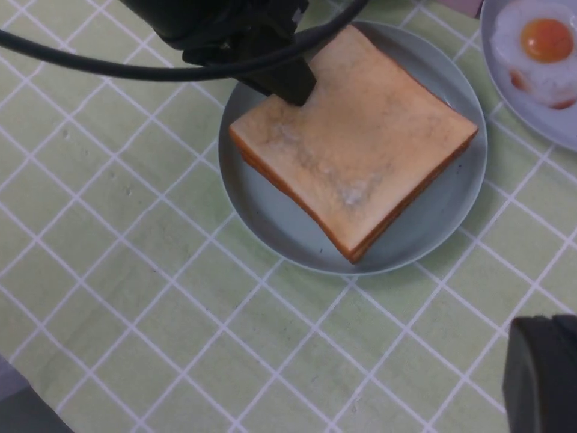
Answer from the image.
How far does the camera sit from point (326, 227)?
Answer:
14.0 in
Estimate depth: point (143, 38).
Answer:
17.3 in
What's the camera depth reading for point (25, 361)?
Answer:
15.2 in
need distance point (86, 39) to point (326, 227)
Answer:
9.8 in
